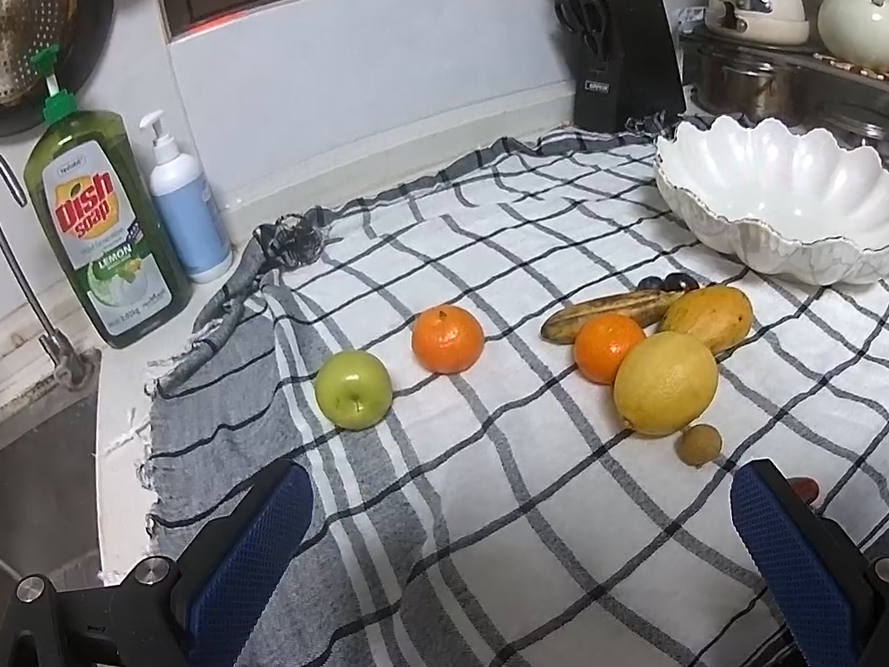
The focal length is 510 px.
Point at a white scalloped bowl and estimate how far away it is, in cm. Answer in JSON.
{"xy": [806, 208], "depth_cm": 48.1}
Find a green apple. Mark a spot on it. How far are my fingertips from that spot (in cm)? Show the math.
Where the fingertips would meet: at (520, 450), depth: about 13.1 cm
Green apple: at (354, 389), depth: about 28.7 cm
Ahead = object depth - fingertip depth = 28.7 - 13.1 = 15.6 cm
Right of the fingertips: about -9.8 cm
Down from the fingertips: about 0.7 cm
Straight-line distance = sqrt(ahead^2 + right^2 + down^2) = sqrt(15.6^2 + (-9.8)^2 + 0.7^2) = 18.4 cm
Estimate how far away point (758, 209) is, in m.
0.488
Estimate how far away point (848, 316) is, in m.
0.347
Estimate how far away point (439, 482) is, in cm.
27.4
